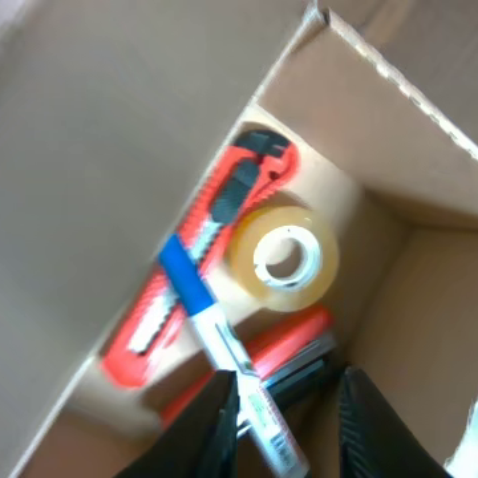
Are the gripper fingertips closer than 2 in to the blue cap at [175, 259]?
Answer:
no
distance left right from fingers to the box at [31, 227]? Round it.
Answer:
left by 3 in
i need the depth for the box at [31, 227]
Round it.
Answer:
5 in
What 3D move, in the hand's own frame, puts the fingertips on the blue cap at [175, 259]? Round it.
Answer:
left by 2 in, then down by 1 in, then forward by 4 in
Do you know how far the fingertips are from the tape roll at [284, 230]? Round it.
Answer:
5 in
